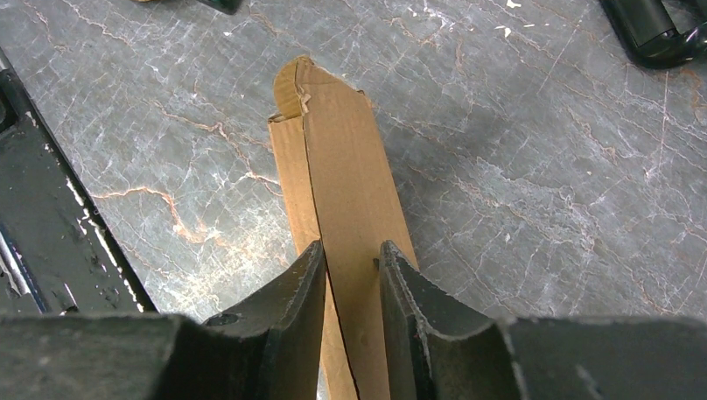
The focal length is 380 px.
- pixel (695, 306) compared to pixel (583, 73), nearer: pixel (695, 306)
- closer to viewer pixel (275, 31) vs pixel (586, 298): pixel (586, 298)
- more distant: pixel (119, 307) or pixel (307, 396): pixel (119, 307)
